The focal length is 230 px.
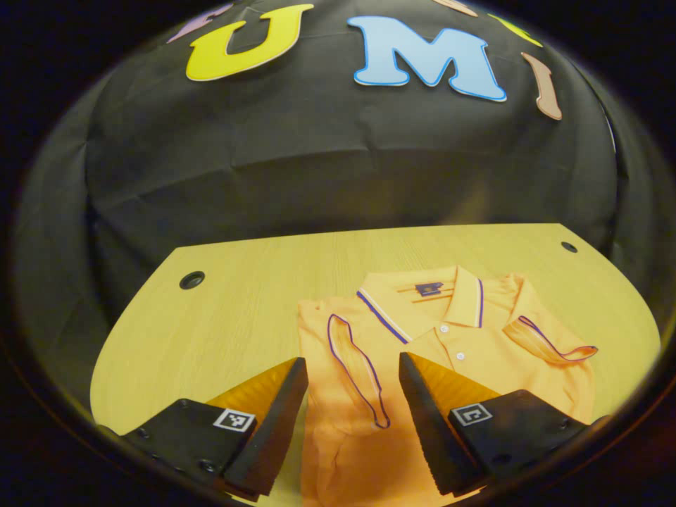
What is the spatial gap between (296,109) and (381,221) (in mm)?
347

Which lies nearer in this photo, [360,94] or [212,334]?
[212,334]

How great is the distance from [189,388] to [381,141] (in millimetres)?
571

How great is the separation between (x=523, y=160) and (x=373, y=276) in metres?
0.53

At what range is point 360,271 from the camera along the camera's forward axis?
0.36m

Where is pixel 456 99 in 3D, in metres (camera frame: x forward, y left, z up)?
(0.329, -0.253, 0.386)

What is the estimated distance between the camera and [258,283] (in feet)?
1.14

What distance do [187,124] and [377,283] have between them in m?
0.59

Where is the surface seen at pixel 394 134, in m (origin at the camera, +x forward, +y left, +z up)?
(0.402, -0.116, 0.284)

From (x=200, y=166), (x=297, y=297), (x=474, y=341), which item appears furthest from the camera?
(x=200, y=166)

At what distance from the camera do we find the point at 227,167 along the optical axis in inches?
17.25

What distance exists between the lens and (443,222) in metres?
0.51

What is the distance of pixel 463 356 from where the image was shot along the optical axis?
0.20 metres

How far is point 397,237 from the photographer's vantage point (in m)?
0.45

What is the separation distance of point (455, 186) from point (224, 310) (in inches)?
21.43

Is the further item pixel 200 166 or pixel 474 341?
pixel 200 166

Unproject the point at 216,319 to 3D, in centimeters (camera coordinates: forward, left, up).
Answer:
(28.0, 17.7, -10.7)

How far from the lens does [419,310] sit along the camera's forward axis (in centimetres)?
26.5

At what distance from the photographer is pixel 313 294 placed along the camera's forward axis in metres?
0.32

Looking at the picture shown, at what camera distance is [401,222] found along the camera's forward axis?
1.678ft

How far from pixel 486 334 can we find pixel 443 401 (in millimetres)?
197

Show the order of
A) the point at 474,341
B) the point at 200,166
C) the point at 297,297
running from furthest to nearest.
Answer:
the point at 200,166 > the point at 297,297 > the point at 474,341

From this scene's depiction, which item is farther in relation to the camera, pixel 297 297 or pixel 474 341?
pixel 297 297
